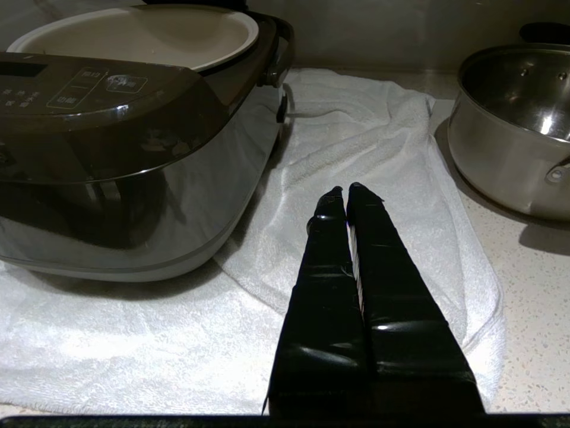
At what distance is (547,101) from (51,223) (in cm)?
58.8

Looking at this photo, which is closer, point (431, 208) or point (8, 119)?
point (8, 119)

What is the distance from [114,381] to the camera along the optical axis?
31.9cm

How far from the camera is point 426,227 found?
0.404 metres

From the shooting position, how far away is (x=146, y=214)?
0.283 metres

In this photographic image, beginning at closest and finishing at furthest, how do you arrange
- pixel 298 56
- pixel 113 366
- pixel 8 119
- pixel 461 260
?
pixel 8 119 → pixel 113 366 → pixel 461 260 → pixel 298 56

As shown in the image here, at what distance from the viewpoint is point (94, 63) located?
0.270 meters

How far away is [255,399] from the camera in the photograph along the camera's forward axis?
30.0cm

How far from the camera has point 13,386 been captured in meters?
0.327

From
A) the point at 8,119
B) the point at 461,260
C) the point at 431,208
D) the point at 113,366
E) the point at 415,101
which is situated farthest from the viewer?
the point at 415,101

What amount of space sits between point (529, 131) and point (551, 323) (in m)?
0.184

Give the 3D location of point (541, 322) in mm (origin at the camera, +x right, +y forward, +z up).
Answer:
(241, 336, -102)

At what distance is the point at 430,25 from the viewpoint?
0.582 m

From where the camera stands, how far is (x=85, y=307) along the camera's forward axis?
0.368 meters

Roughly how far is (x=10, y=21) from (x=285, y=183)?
0.641 metres

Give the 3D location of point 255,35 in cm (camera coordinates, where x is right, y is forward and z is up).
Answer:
(-3.0, 38.9, 18.0)

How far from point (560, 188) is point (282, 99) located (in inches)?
12.74

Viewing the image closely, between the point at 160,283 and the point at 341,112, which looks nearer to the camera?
the point at 160,283

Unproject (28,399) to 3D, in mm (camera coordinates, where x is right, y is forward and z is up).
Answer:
(-202, 318, -146)

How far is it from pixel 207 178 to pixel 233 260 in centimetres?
11.4

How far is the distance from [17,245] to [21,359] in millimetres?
101

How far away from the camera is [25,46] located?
0.394m

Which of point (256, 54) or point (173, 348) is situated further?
point (256, 54)
